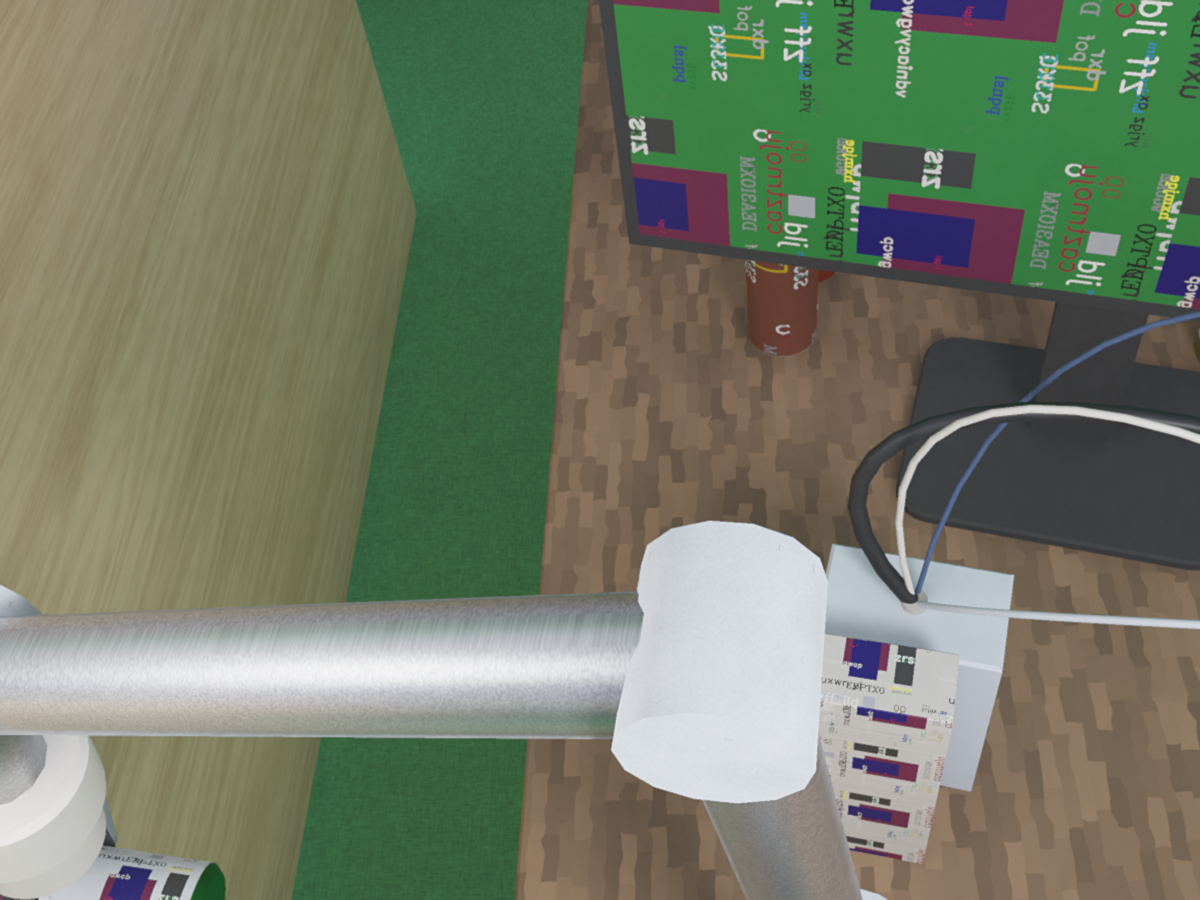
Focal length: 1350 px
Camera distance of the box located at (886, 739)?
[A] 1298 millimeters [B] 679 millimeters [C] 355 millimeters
B
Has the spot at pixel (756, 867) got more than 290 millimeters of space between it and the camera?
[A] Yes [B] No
A
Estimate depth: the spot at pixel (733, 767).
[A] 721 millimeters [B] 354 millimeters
B
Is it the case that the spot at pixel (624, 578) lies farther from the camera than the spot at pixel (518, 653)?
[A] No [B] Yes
B
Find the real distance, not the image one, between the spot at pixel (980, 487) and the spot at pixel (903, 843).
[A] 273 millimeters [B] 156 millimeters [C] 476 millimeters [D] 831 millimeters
A
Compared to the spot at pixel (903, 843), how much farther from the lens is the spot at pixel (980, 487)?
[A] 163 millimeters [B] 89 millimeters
A
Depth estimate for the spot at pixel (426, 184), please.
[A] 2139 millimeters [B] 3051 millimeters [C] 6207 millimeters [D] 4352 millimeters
A
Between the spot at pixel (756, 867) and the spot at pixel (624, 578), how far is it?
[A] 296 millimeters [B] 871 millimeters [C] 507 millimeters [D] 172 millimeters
C
